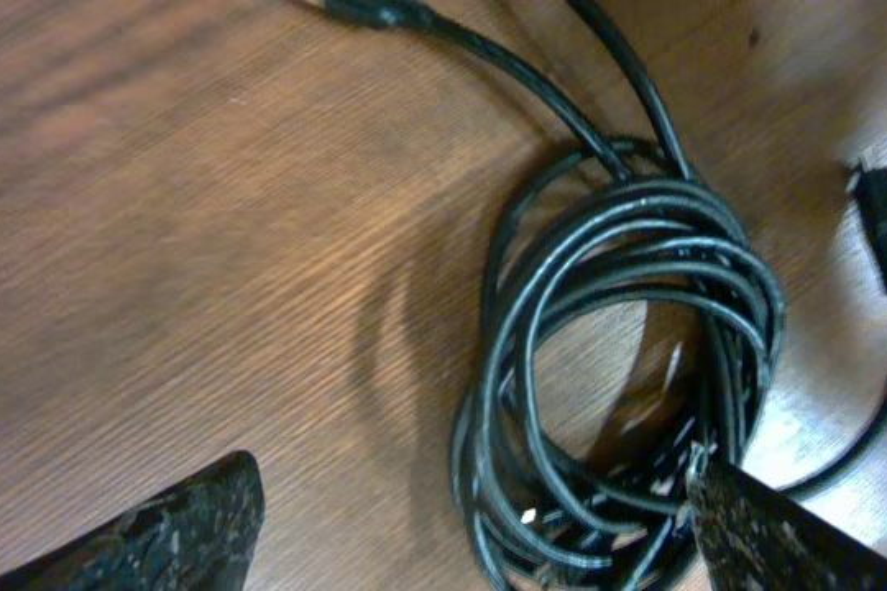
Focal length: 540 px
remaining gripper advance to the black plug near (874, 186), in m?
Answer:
0.112 meters.
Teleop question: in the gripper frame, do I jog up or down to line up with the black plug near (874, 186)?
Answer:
Up.
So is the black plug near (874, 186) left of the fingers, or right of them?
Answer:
Right.
